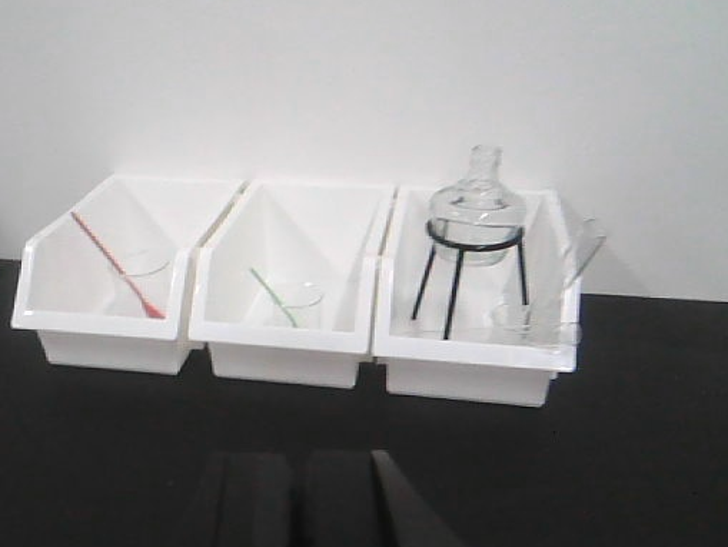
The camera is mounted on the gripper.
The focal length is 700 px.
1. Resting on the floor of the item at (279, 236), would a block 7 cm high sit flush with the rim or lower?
Yes.
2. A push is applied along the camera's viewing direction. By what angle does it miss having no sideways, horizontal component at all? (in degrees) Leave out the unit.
63
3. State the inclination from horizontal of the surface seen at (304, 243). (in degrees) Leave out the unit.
79
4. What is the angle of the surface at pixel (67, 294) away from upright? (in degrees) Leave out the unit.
10
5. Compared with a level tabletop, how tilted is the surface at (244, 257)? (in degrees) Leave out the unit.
84
